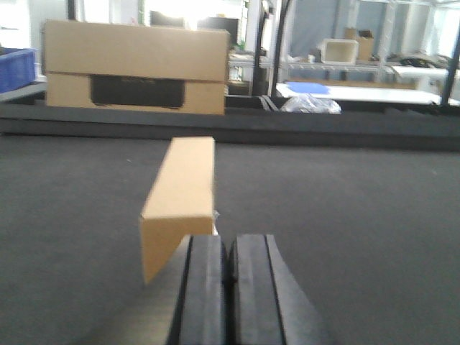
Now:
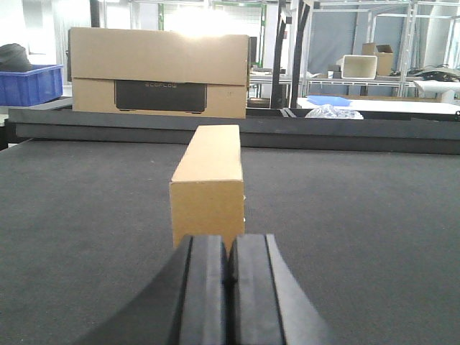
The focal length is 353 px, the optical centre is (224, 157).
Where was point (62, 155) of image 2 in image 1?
[35, 153]
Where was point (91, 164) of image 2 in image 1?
[66, 164]
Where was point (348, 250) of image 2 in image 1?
[317, 257]
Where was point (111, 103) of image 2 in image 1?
[86, 97]
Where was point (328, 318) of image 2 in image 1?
hidden
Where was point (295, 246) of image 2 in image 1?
hidden
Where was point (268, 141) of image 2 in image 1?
[245, 137]
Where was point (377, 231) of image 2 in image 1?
[345, 235]
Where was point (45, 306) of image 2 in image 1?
[19, 326]
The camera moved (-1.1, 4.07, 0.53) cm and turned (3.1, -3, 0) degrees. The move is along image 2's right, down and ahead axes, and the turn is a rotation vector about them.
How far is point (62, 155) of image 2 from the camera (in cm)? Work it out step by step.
In image 1: (35, 153)
Lens distortion: small
With the camera's turn undone = (35, 153) rotated by (-3.1, 3, 0) degrees = (58, 172)
Disparity in y = 172 - 155 = 17 px
Pixels from centre = 172 - 157 = 15 px
Depth = (focal length * move down - pixels from centre * move ahead) / disparity = (353 * 4.07 - 15 * 0.53) / 17 = (1436.71 - 7.95) / 17 = 1428.76 / 17 = 84.0 cm
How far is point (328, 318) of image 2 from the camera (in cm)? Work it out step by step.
In image 1: hidden, so can't triangulate
Depth by eye ≈ 34.4 cm
